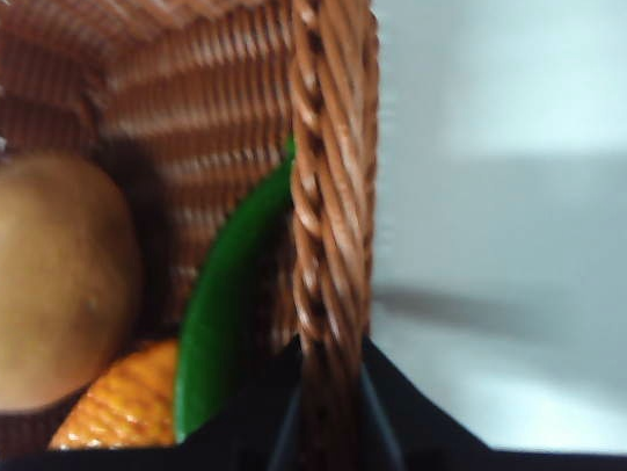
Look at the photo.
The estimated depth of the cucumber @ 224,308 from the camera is 16.0 centimeters.
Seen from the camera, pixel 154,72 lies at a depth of 21.9 centimeters.
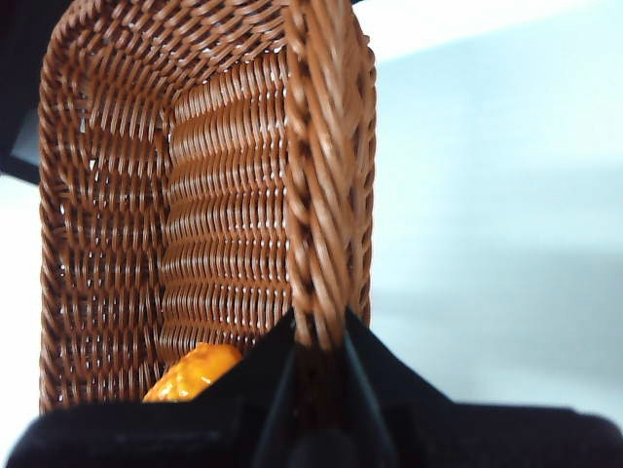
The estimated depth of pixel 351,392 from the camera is 10.3 centimeters.
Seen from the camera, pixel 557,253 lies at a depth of 24.9 centimeters.
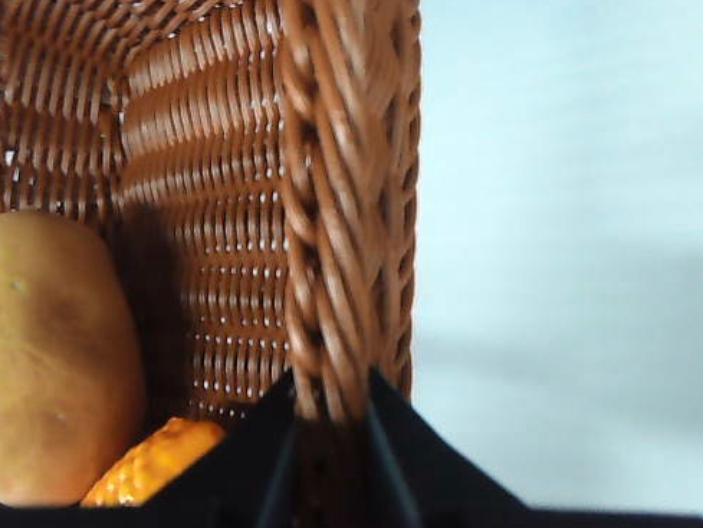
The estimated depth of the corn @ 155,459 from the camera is 18.1 centimeters.
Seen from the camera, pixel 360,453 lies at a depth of 11.0 centimeters.
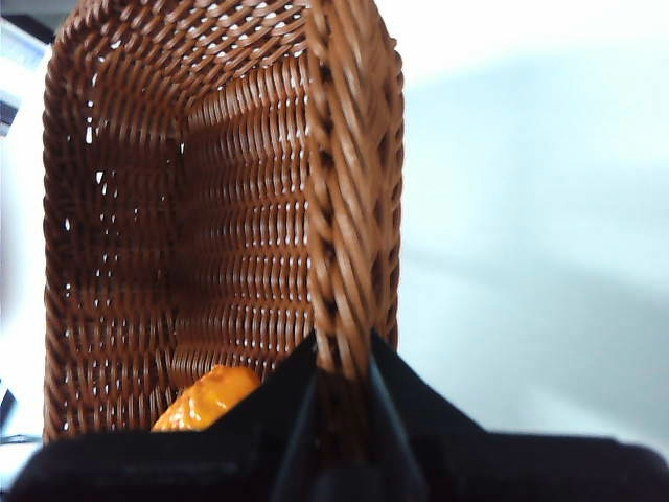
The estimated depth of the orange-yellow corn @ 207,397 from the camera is 18.7 centimeters.
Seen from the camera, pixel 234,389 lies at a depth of 18.9 centimeters.
